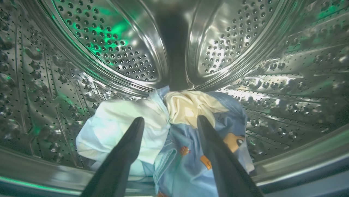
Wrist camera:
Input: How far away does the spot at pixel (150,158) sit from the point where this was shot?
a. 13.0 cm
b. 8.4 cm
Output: a
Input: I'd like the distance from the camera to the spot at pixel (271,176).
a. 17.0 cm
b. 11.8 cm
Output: b
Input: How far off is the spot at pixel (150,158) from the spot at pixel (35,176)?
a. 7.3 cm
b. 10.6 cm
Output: b
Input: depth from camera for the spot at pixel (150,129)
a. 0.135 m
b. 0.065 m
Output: a
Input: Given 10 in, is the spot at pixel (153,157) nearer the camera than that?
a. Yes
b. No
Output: a
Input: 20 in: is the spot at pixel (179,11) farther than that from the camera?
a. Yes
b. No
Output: b
